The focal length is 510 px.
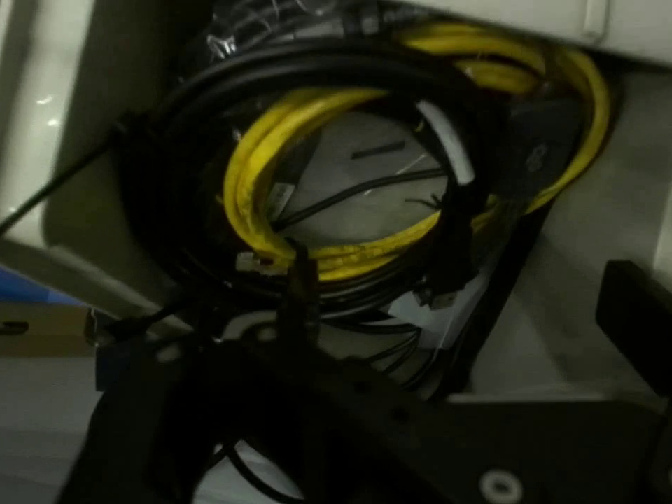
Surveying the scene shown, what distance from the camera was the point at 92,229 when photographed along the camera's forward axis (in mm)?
201

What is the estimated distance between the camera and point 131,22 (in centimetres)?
19.3

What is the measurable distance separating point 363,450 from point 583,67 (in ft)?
0.51

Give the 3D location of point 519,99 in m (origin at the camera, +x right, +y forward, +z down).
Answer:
(0.067, 0.183, -0.056)

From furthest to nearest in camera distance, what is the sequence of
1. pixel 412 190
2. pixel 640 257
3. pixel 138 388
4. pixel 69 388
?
pixel 69 388, pixel 412 190, pixel 640 257, pixel 138 388

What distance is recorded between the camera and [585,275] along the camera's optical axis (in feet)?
0.64

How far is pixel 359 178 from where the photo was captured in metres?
0.25

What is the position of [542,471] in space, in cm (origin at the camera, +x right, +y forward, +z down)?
(3.1, 7.5, 3.3)

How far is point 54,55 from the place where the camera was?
168 mm

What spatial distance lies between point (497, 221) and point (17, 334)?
292 millimetres

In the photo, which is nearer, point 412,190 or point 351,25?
point 351,25

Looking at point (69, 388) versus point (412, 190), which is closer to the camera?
point (412, 190)

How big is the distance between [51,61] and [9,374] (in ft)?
0.99

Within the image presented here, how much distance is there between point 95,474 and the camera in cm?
7.7

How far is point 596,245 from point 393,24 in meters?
0.11

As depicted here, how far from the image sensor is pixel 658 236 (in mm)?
154

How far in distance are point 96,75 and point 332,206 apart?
11.9 cm

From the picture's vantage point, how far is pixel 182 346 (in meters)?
0.11

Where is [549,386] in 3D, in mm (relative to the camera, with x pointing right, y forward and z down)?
(89, 207, 56)

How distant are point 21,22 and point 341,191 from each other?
14.0 centimetres

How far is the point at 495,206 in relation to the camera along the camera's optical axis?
22.9 centimetres

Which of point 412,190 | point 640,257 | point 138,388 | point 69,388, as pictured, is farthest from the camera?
point 69,388

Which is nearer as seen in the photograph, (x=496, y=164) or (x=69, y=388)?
(x=496, y=164)
